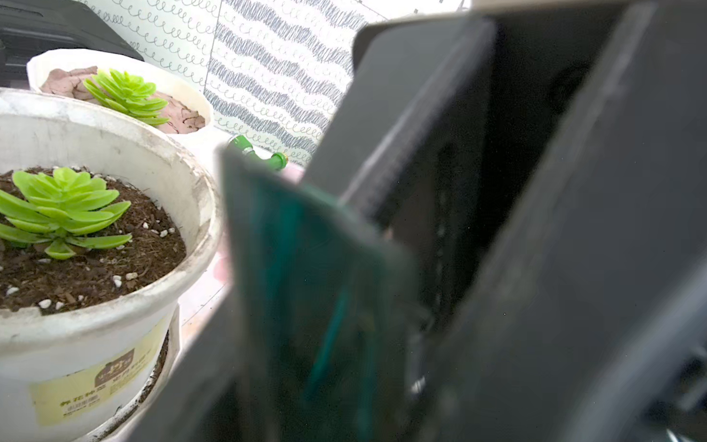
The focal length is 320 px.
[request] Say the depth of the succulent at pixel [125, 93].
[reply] Estimated at 268 millimetres.
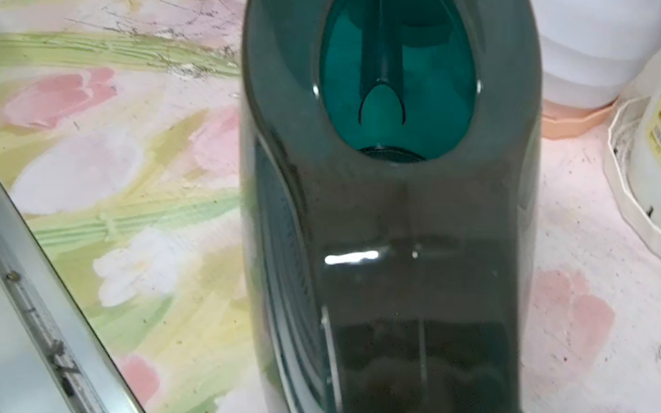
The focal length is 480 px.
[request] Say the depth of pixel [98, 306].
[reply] Estimated at 274 millimetres.
